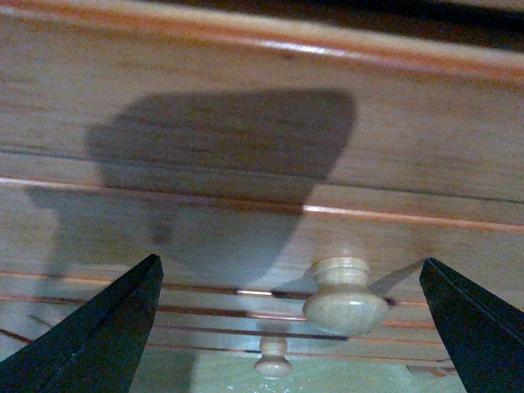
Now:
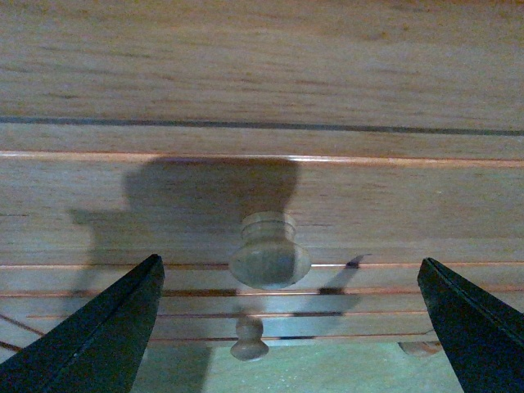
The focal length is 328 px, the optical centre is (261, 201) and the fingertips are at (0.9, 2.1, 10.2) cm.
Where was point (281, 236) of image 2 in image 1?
[360, 284]
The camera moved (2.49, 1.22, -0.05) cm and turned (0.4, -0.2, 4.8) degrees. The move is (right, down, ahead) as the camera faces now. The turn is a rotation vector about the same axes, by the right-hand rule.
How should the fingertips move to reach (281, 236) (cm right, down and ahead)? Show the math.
Same point in image 1: (360, 284)
Lens distortion: small
Corrected for the turn = (360, 284) rotated by (-0.4, 0.2, -4.8) degrees = (368, 278)
Disparity in x = 368 - 281 = 87 px
Pixels from centre = 368 - 261 = 107 px
Depth = (focal length · move right - pixels from centre · move ahead) / disparity = (328 · 2.49 - 107 · (-0.05)) / 87 = (816.72 - (-5.35)) / 87 = 822.07 / 87 = 9.4 cm
Right of the camera = (x - centre x) · depth / focal length = (281 - 261) · 9.4 / 328 = 0.6 cm
Down from the camera = (y - centre y) · depth / focal length = (236 - 201) · 9.4 / 328 = 1.0 cm
From the fingertips = (right, down, depth) - fingertips = (0.6, 1.0, 9.4) - (0.9, 2.1, 10.2) = (-0.3, -1.1, -0.8) cm
Between the fingers? maybe
